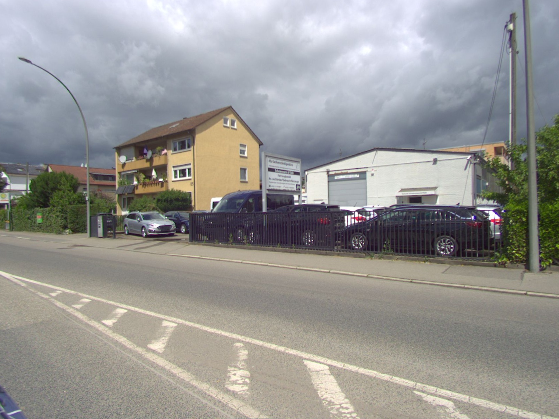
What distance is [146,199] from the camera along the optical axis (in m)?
34.8

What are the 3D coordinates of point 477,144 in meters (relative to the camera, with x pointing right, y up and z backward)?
(27.82, 8.88, -50.48)

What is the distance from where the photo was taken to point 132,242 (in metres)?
18.0

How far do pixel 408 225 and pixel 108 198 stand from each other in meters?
39.2

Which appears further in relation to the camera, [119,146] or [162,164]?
[119,146]

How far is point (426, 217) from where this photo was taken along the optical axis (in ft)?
32.3

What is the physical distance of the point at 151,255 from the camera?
1303 centimetres

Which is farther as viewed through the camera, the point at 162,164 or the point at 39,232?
the point at 162,164

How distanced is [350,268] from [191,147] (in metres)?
27.5

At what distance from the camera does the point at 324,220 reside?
12097 millimetres

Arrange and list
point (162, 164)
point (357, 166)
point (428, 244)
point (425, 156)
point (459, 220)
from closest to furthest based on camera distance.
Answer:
point (459, 220)
point (428, 244)
point (425, 156)
point (357, 166)
point (162, 164)

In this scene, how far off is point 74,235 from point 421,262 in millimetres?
22828

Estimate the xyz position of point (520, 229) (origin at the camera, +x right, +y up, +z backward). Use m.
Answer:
(5.62, -0.44, -8.45)

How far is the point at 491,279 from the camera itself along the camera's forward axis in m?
7.57

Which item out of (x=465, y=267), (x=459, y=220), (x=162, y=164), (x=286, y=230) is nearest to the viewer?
(x=465, y=267)

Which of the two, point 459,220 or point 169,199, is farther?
point 169,199

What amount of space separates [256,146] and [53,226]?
2290 centimetres

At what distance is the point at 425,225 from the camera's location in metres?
10.4

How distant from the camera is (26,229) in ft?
93.0

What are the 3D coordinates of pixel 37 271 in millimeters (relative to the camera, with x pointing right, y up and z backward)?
(-6444, -1600, -8968)

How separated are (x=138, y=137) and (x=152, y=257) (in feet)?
118

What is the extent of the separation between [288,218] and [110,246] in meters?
9.79

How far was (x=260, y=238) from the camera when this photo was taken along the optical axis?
13.3 metres
